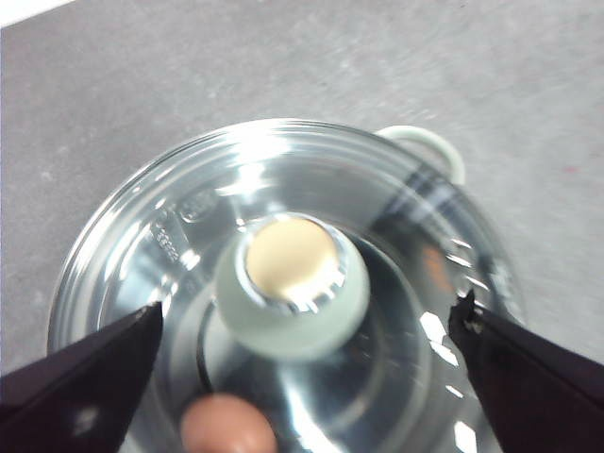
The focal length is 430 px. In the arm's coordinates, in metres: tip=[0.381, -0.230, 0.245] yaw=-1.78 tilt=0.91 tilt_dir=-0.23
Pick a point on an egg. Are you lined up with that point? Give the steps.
Egg: at (227, 427)
Going straight down, the gripper lands at: (304, 409)
Gap right in the image ≈ -0.045 m
Gap up in the image ≈ -0.016 m
Image right, in the arm's axes = (cos(yaw), sin(yaw)) = (cos(-1.78), sin(-1.78)) = (-0.208, -0.978)
Image up, in the arm's axes = (-sin(yaw), cos(yaw)) = (0.978, -0.208)
Move = gap right × image right + gap up × image up = -0.045 × (-0.208, -0.978) + (-0.016) × (0.978, -0.208) = (-0.006, 0.047) m
Target = tip + move = (0.381, -0.230) + (-0.006, 0.047) = (0.375, -0.183) m
Distance to move = √((-0.006)² + 0.047²) = 0.047 m
Lined up (within 0.02 m)? 0.047 ≥ 0.02, so no
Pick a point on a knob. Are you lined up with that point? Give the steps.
Knob: at (291, 293)
Going straight down, the gripper lands at: (304, 409)
Gap right in the image ≈ -0.007 m
Gap up in the image ≈ 0.023 m
Image right, in the arm's axes = (cos(yaw), sin(yaw)) = (cos(-1.78), sin(-1.78)) = (-0.208, -0.978)
Image up, in the arm's axes = (-sin(yaw), cos(yaw)) = (0.978, -0.208)
Move = gap right × image right + gap up × image up = -0.007 × (-0.208, -0.978) + 0.023 × (0.978, -0.208) = (0.024, 0.002) m
Target = tip + move = (0.381, -0.230) + (0.024, 0.002) = (0.405, -0.228) m
Distance to move = √(0.024² + 0.002²) = 0.024 m
Lined up (within 0.02 m)? 0.024 ≥ 0.02, so no
